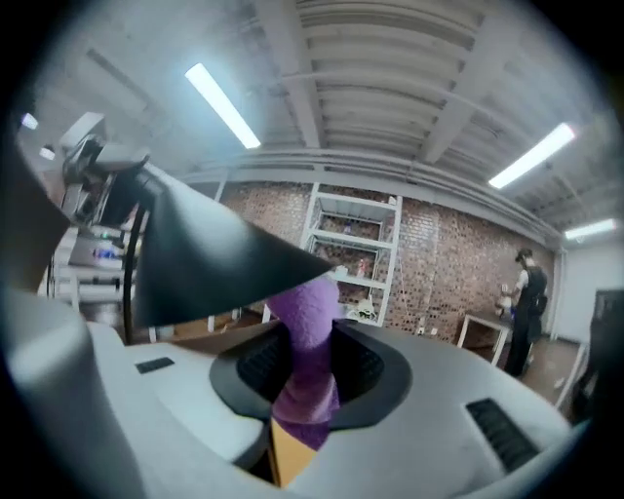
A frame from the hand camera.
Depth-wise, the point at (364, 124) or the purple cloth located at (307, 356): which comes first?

the purple cloth located at (307, 356)

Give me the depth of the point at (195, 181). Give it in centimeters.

301.9 cm

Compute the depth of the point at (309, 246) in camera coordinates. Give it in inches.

80.6 in

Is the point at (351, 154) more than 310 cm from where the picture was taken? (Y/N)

N

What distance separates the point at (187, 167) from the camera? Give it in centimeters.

295.5 cm

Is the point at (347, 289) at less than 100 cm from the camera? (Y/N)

N

